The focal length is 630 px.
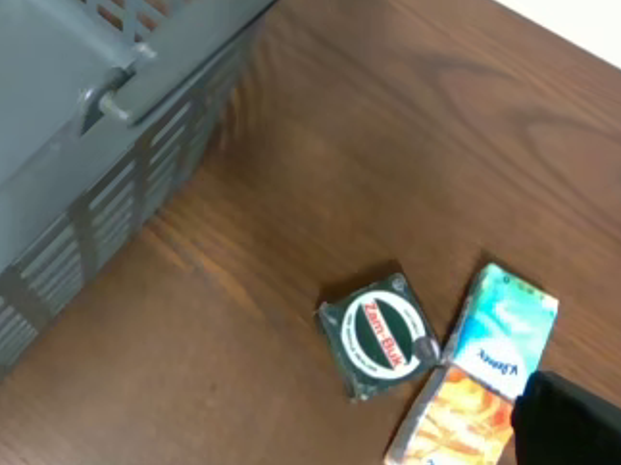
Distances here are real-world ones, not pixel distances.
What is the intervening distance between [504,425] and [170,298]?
0.729 feet

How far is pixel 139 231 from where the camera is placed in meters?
0.421

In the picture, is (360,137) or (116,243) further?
(360,137)

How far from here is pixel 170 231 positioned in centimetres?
42.9

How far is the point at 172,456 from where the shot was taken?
0.386m

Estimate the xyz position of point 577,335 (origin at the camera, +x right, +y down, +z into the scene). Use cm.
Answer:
(18.3, 7.1, 47.7)

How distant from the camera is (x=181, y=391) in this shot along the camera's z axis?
399 millimetres

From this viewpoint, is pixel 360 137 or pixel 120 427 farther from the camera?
pixel 360 137

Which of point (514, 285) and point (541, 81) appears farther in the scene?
point (541, 81)

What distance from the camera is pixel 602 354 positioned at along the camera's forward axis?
1.565 ft

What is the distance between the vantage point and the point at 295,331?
42.9 cm

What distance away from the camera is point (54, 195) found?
15.5cm

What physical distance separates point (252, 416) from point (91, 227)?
19.4 cm

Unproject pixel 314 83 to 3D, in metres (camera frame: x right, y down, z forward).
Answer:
(0.002, -0.118, 0.494)

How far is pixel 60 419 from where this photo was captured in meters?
0.375

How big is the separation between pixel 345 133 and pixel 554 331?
0.667 ft

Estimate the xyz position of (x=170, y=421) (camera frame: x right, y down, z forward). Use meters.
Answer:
(-0.089, 0.119, 0.392)

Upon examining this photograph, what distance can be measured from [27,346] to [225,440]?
0.446 feet

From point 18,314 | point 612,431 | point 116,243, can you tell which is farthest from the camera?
point 116,243

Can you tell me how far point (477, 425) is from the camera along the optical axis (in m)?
0.407

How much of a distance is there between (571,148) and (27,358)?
1.434ft

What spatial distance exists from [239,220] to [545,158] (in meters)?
0.249

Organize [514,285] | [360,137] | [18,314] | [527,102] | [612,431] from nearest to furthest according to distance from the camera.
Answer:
[612,431], [18,314], [514,285], [360,137], [527,102]
